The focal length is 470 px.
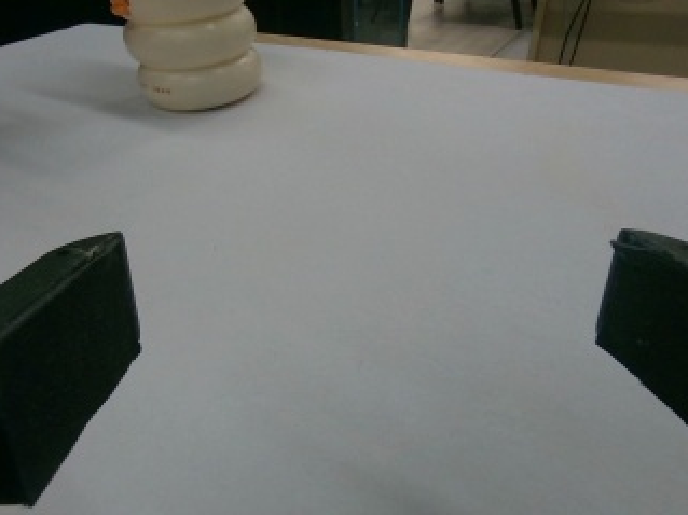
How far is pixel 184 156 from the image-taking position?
314mm

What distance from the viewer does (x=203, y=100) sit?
0.363 m

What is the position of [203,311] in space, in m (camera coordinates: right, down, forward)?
(-0.060, 0.023, 0.201)

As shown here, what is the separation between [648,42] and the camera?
126.8 centimetres

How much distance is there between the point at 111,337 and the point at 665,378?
94mm

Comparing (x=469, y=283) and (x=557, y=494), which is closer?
(x=557, y=494)

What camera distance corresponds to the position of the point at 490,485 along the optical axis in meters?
0.139

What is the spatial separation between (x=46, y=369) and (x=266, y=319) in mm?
131

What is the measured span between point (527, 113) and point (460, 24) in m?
3.326

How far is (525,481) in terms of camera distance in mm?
139

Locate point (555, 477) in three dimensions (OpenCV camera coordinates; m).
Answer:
(0.062, 0.065, 0.140)

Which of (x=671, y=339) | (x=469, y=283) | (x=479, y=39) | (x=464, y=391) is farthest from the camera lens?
(x=479, y=39)

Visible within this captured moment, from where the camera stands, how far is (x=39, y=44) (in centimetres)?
57.6

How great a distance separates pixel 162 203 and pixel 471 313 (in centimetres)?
18.3

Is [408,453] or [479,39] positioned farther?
[479,39]

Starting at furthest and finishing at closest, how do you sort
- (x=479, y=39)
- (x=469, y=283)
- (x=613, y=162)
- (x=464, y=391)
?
(x=479, y=39)
(x=613, y=162)
(x=469, y=283)
(x=464, y=391)

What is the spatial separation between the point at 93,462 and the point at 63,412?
10.0cm

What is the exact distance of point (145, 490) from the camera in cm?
14.2

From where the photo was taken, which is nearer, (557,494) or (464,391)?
(557,494)

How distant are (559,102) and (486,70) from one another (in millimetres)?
88

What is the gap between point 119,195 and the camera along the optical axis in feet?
0.918

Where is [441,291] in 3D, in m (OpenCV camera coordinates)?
(0.041, 0.015, 0.202)

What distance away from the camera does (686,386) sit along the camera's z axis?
74mm
